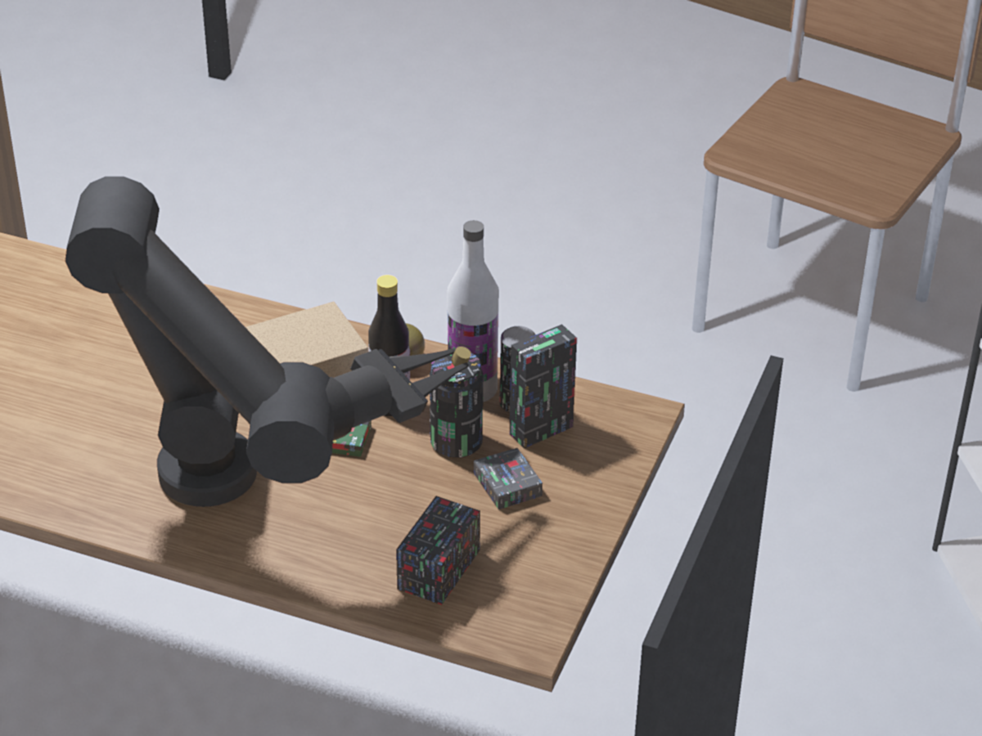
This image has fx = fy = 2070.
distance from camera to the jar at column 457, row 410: 9.7 feet
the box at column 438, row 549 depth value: 9.1 feet
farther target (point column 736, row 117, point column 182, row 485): point column 736, row 117
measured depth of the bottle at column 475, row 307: 9.9 feet
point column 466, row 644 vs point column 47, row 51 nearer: point column 466, row 644
